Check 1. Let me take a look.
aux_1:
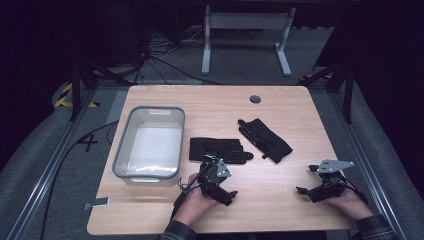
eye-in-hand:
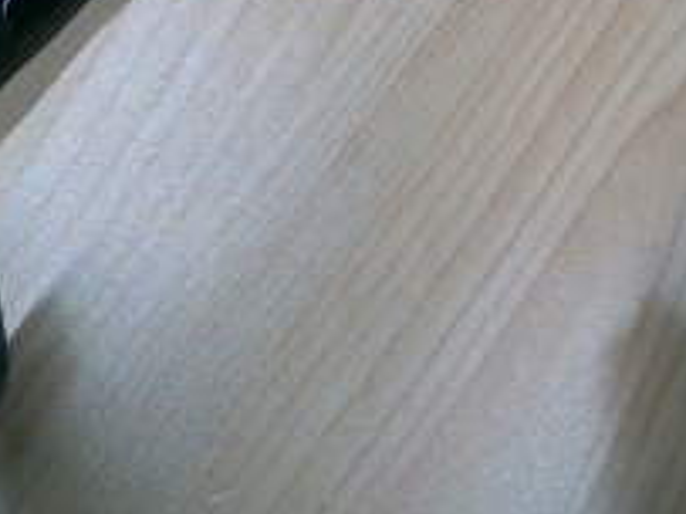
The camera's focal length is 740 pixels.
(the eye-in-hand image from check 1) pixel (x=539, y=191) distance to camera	10.6 cm
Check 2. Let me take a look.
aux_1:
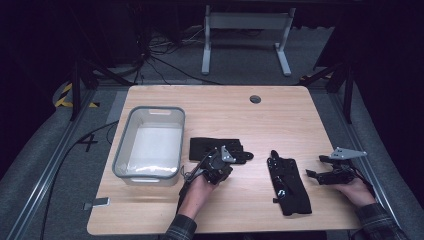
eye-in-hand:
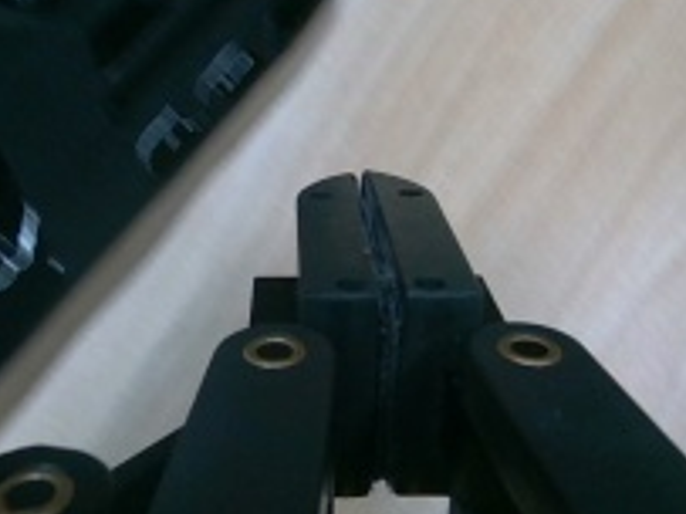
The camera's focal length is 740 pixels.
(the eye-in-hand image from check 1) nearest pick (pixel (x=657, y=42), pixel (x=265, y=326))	pixel (x=265, y=326)
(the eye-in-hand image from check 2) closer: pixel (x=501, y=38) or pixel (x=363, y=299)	pixel (x=363, y=299)
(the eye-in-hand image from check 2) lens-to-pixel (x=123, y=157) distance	13.1 cm
